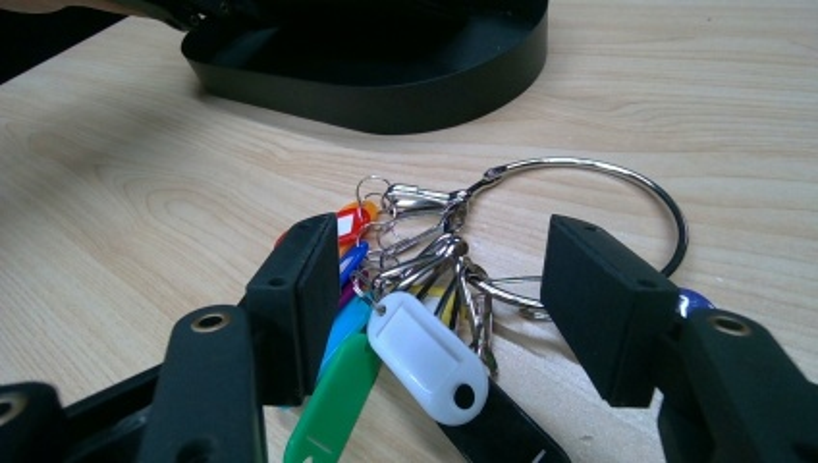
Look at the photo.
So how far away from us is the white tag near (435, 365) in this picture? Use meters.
0.121 m from the camera.
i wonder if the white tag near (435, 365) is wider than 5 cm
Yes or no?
No.
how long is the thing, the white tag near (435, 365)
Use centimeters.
About 4.2 cm, I think.
